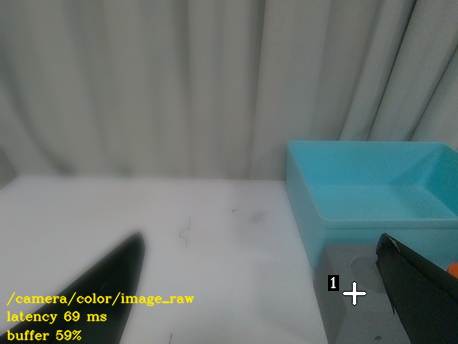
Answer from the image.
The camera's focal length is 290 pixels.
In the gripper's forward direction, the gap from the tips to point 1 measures 114 millimeters.
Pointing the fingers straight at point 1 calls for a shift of 120 millimeters right and 179 millimeters down.
